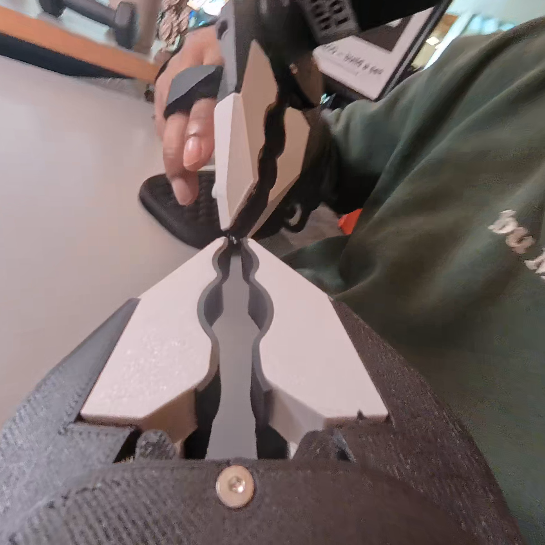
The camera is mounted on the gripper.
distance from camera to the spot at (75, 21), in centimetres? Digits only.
51.9

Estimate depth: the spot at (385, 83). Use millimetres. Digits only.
601

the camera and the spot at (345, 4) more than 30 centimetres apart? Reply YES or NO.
NO

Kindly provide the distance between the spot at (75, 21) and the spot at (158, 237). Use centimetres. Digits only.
52.6

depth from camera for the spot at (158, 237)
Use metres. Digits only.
0.295

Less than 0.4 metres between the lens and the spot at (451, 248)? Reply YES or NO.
YES

